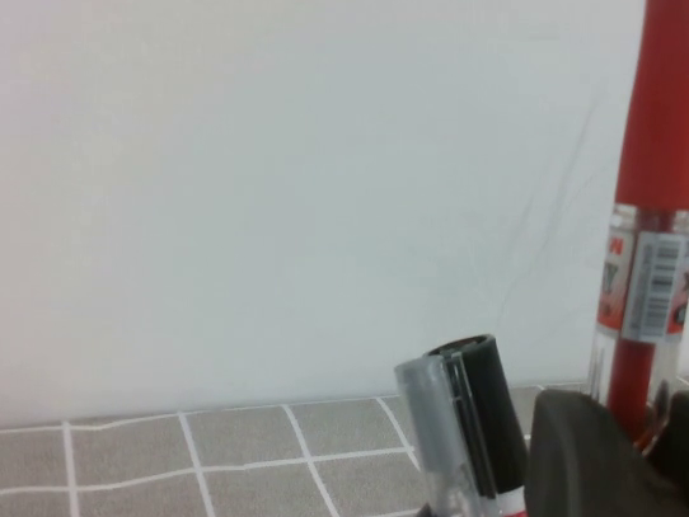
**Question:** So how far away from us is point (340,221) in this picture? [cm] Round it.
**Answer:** 34

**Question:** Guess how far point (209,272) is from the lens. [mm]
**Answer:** 333

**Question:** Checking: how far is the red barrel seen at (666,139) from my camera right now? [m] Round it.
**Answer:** 0.10

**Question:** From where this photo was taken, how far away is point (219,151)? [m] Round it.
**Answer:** 0.31

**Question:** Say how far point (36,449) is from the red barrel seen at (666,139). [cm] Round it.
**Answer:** 31

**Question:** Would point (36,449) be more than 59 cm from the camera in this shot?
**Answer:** no

